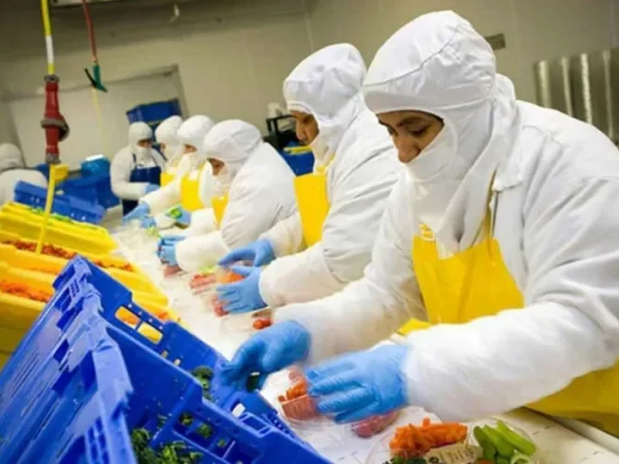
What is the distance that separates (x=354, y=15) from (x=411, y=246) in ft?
18.0

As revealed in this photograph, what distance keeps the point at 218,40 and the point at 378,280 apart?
590 cm

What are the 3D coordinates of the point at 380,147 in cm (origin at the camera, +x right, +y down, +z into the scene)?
(23, -28, 204)

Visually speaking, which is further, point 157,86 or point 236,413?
point 157,86

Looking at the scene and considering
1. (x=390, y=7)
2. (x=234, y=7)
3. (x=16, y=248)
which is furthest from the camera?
(x=234, y=7)

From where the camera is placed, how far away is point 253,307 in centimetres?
211

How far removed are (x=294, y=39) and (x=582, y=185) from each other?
658cm

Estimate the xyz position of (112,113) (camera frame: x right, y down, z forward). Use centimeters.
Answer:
(-208, -125, 672)

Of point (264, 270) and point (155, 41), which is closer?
point (264, 270)

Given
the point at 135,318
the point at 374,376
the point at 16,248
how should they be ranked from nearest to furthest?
the point at 374,376, the point at 135,318, the point at 16,248

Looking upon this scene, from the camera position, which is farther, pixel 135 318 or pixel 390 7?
pixel 390 7

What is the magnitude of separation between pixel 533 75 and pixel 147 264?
9.64 ft

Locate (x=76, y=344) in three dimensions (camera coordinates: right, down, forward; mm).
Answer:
(-364, 176, 995)

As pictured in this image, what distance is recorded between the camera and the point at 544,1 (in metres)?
4.18

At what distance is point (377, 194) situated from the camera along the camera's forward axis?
197cm

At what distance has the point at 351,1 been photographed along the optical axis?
6426mm

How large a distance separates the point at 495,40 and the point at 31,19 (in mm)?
4345

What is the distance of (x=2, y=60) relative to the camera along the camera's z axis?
602 centimetres

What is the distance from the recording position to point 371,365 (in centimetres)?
105

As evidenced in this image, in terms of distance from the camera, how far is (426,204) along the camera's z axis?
4.32 feet

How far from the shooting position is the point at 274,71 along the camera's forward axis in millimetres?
7155

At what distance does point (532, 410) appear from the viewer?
4.13ft

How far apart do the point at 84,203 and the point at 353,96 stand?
3.37m
